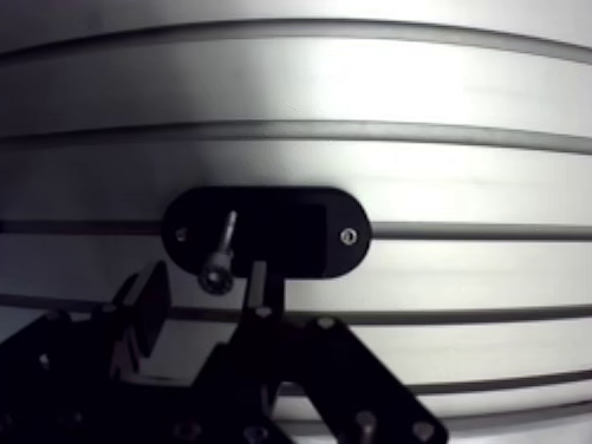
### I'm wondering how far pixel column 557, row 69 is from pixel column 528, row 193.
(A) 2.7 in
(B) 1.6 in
(A)

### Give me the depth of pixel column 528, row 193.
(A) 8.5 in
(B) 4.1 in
(A)

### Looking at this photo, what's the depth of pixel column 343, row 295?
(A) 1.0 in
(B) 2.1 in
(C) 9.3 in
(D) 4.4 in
(C)

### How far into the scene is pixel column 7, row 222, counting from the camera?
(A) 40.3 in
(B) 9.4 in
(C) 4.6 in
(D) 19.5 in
(B)

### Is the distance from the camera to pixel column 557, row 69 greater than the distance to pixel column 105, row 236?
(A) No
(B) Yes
(A)

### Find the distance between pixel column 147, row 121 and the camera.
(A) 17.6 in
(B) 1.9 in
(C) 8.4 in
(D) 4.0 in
(C)

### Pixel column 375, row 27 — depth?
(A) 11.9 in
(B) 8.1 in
(B)

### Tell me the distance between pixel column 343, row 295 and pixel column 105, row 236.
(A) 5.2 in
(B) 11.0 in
(A)

